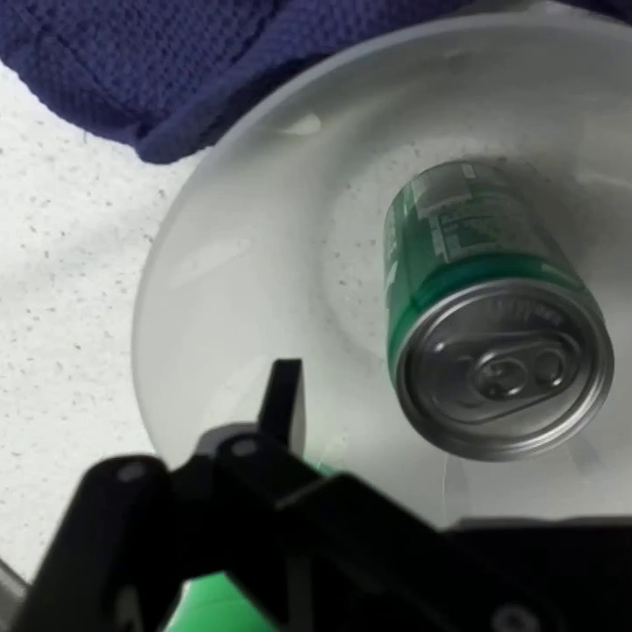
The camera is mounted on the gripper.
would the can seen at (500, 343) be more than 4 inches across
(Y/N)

N

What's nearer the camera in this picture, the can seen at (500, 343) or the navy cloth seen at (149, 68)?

The can

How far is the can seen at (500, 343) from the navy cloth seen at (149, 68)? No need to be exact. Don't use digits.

Six inches

